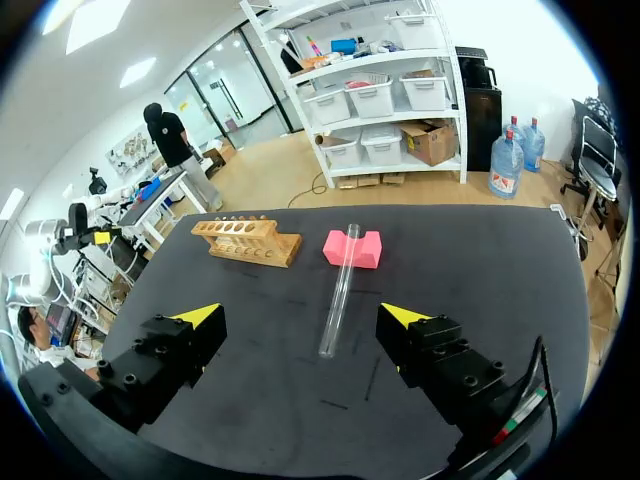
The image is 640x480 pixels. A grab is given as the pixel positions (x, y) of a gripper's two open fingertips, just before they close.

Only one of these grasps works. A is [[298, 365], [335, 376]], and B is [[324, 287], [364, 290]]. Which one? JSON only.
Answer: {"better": "B", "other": "misses"}

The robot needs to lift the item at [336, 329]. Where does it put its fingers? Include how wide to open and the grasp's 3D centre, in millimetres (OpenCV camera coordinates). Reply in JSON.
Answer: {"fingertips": [[332, 276], [361, 233]], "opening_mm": 90, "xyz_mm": [64, 33, 328]}

